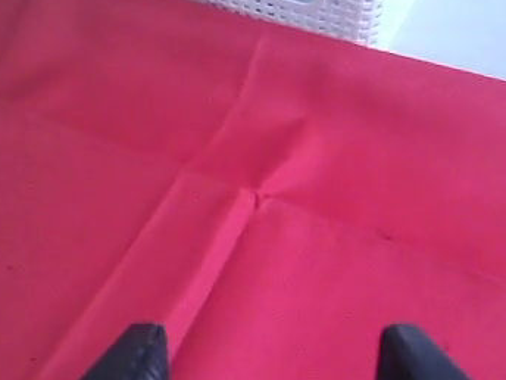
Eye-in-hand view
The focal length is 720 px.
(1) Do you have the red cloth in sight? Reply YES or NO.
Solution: YES
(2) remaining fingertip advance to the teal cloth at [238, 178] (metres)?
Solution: not in view
